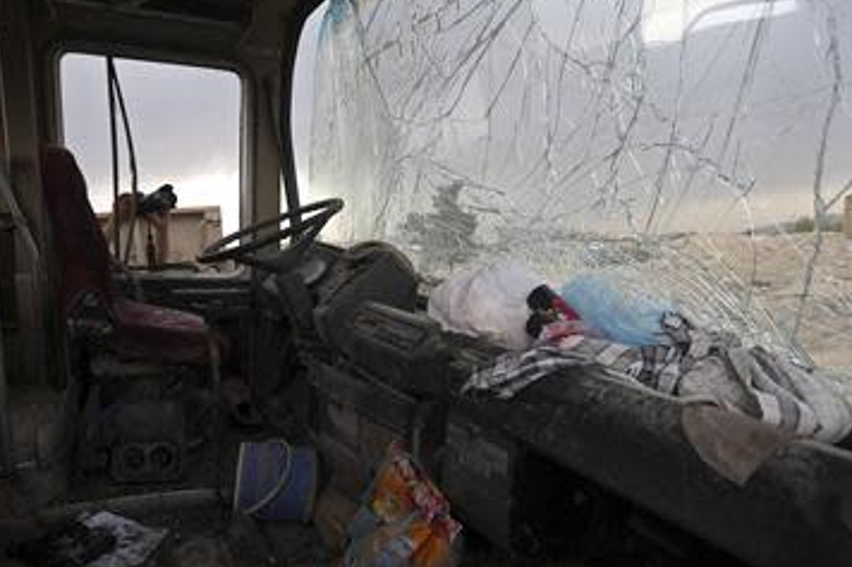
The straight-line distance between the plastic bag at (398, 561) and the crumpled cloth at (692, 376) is 74 centimeters.
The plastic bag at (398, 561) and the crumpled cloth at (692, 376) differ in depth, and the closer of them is the crumpled cloth.
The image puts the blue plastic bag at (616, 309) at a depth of 177 centimeters.
